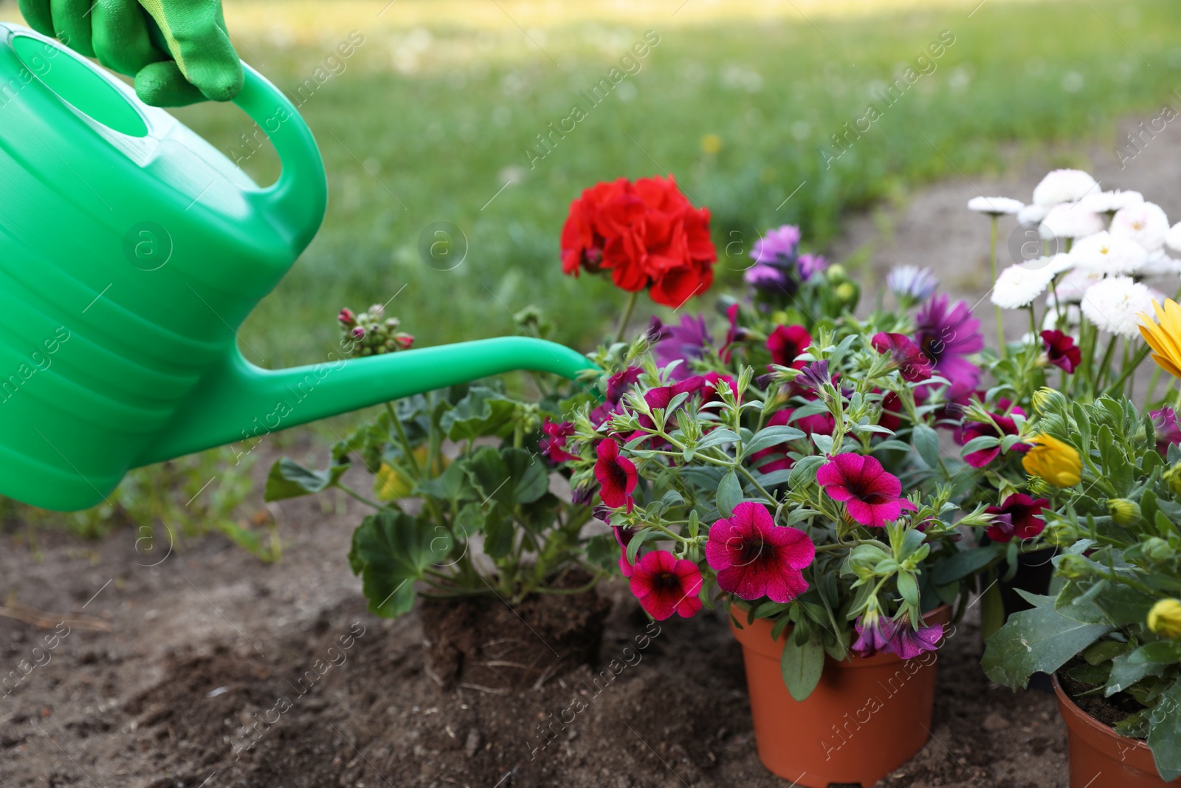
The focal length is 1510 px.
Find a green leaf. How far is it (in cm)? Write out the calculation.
Position in the image: (1036, 643)
Endpoints: (982, 665), (1106, 624)
Size in the image = √((1106 − 982)² + (665 − 624)²) = 131 px
Real size ≈ 6.4 cm
Depth = focal length × real size ÷ size in the image = 1510 × 6.4 ÷ 131 = 73.8 cm
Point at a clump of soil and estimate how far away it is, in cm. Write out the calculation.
Position in the image: (511, 639)
Endpoints: (428, 649), (602, 628)
Size in the image = √((602 − 428)² + (649 − 628)²) = 175 px
Real size ≈ 10.5 cm
Depth = focal length × real size ÷ size in the image = 1510 × 10.5 ÷ 175 = 90.6 cm
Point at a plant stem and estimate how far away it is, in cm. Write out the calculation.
Position in the image: (995, 283)
Endpoints: (992, 215), (1002, 357)
Size in the image = √((1002 − 992)² + (357 − 215)²) = 142 px
Real size ≈ 8.5 cm
Depth = focal length × real size ÷ size in the image = 1510 × 8.5 ÷ 142 = 90.4 cm
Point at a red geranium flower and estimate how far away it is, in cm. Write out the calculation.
Position in the image: (641, 238)
Endpoints: (570, 215), (714, 262)
Size in the image = √((714 − 570)² + (262 − 215)²) = 151 px
Real size ≈ 8.8 cm
Depth = focal length × real size ÷ size in the image = 1510 × 8.8 ÷ 151 = 88.0 cm
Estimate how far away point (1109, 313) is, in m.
0.794
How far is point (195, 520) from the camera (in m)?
1.162
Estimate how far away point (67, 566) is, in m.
1.109
